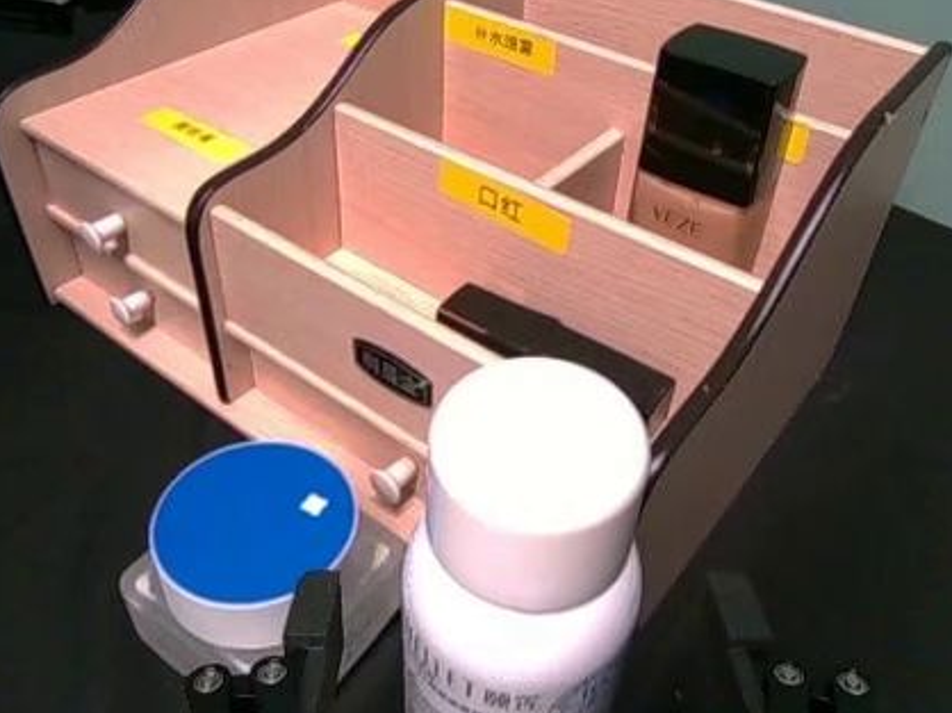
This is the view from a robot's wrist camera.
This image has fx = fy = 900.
Operator: What gripper opening do I need for the rounded white cap? Measure in centimeters. Answer in JSON.
Robot: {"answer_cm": 3.4}
Operator: Estimate depth: the rounded white cap. Measure in centimeters. Answer in JSON.
Robot: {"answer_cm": 13.3}
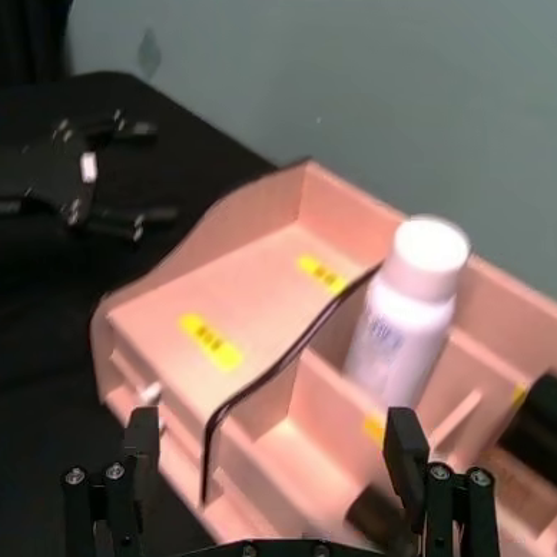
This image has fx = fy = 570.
Operator: What gripper opening do I need for the white bottle? Measure in centimeters. Answer in JSON.
Robot: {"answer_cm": 4.1}
Operator: Estimate depth: the white bottle. Measure in centimeters. Answer in JSON.
Robot: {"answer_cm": 26.5}
